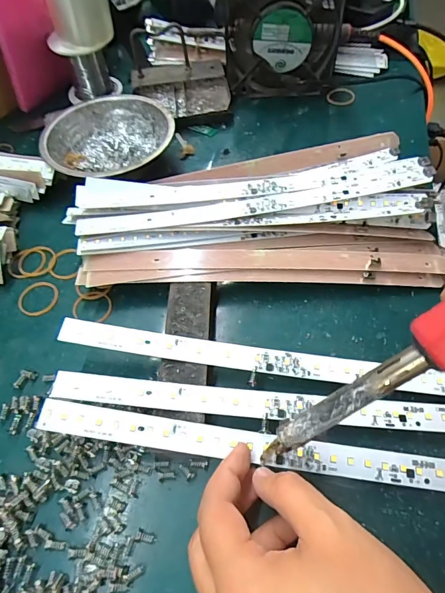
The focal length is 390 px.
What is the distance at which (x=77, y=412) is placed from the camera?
0.760ft

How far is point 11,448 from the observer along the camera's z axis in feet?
0.83

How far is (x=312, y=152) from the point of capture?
373 mm

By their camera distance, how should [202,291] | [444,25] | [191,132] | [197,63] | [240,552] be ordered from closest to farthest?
[240,552], [202,291], [191,132], [197,63], [444,25]

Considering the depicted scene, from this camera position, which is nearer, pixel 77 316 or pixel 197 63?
pixel 77 316

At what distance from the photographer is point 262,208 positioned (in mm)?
314

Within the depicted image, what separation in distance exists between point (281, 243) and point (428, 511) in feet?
0.67

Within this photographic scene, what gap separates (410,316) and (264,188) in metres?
0.15

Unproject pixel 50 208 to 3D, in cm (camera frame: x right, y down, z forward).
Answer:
(-16.5, -8.5, 37.5)

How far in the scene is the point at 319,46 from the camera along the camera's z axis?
0.47 metres

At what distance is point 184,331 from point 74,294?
109 millimetres

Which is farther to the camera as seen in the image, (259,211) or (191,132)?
(191,132)

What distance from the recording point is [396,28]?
483 millimetres

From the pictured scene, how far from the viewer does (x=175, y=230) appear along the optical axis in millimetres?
314

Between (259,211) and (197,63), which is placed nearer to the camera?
(259,211)

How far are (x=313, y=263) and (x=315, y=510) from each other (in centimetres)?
17.6

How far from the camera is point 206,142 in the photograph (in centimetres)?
42.5

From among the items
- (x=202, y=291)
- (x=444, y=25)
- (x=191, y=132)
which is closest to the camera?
(x=202, y=291)

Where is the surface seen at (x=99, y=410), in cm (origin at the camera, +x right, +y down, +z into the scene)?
(-7.4, 6.9, 23.4)

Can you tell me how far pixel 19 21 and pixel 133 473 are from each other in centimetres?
44.7

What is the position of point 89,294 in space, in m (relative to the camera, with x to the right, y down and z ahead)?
(-0.109, -0.001, 0.318)

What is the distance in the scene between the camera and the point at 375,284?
30.0 cm

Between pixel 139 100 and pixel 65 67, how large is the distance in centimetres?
11.1
